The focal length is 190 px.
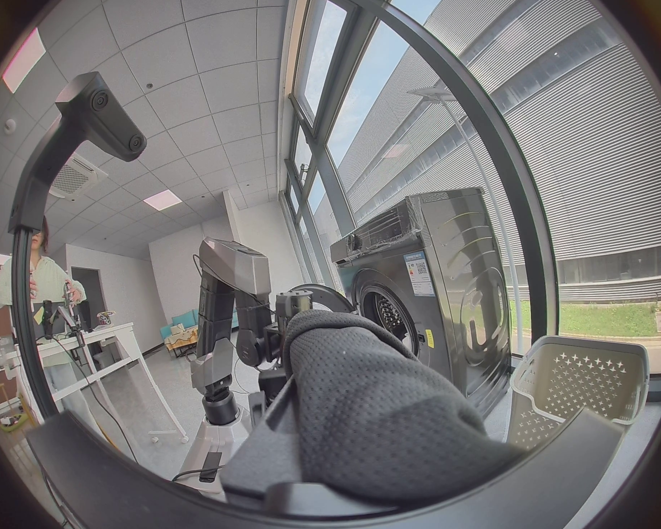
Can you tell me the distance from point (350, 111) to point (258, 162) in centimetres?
244.5

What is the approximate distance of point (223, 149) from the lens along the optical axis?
7.877 feet

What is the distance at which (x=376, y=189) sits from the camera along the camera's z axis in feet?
4.43

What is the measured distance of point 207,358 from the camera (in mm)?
318

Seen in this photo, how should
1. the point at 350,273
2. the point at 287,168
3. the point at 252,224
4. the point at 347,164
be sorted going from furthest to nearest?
the point at 252,224, the point at 287,168, the point at 347,164, the point at 350,273

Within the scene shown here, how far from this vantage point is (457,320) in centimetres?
41.2

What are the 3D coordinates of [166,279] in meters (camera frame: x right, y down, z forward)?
(-4.312, 0.401, 3.885)

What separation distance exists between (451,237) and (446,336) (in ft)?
0.82

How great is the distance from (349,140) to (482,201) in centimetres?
134.2

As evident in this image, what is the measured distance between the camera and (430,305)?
42.7 centimetres

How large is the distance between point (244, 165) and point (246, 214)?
1719mm

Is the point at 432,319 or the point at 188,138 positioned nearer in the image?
the point at 432,319

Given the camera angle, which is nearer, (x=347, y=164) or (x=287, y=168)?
(x=347, y=164)

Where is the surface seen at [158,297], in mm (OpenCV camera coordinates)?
(-4653, 905, 3859)

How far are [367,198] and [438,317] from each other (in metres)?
1.31

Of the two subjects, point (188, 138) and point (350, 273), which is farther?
point (188, 138)

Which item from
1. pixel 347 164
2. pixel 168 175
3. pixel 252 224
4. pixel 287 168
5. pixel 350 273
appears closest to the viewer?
pixel 350 273

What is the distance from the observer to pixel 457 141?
624mm

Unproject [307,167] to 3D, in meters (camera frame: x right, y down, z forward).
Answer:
(-0.351, -1.477, 2.638)

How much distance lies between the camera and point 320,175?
197.9 centimetres

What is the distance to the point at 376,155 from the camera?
121.1cm

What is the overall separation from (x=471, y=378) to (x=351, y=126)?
5.871 feet

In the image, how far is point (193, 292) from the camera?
4.07 metres
